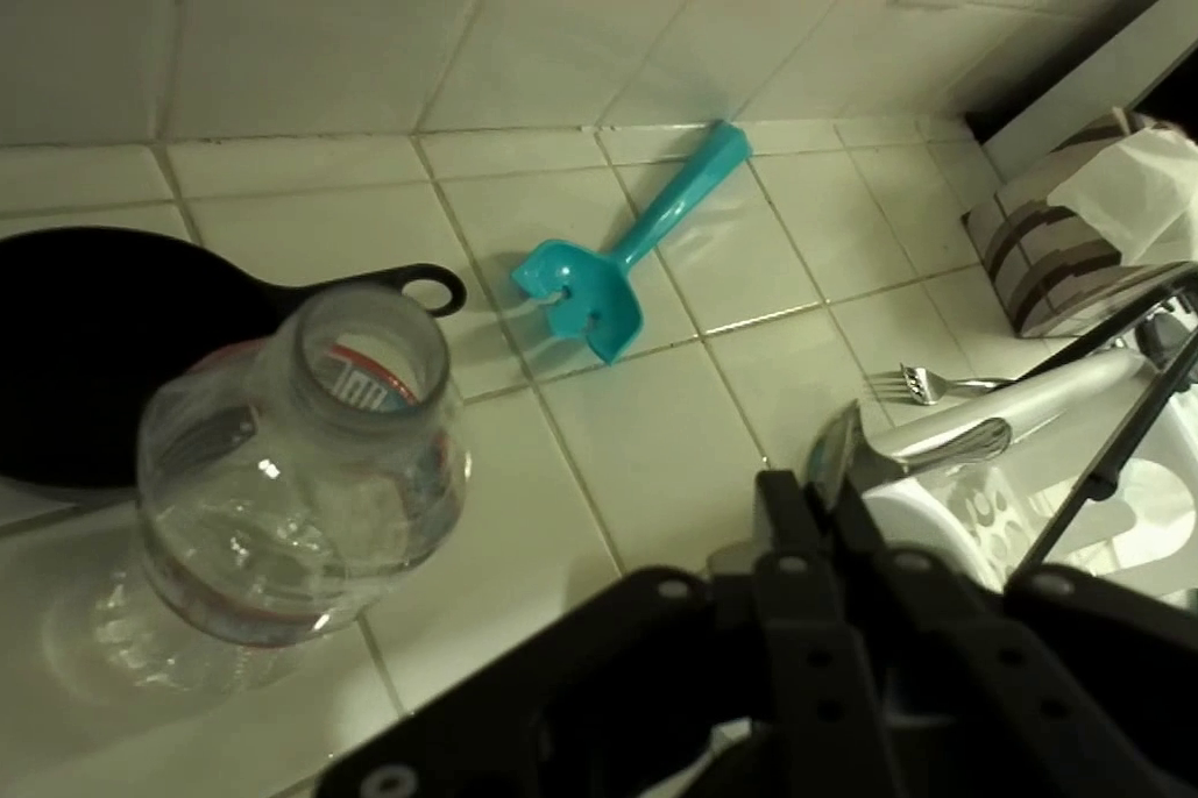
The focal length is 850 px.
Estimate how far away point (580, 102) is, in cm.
45.5
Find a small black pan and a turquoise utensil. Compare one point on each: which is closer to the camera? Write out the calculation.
Small black pan: pixel (72, 313), depth ≈ 28.3 cm
Turquoise utensil: pixel (569, 275), depth ≈ 41.5 cm
Comparison: 28.3 < 41.5
Answer: small black pan
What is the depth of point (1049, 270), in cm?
61.5
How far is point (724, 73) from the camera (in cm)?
49.5
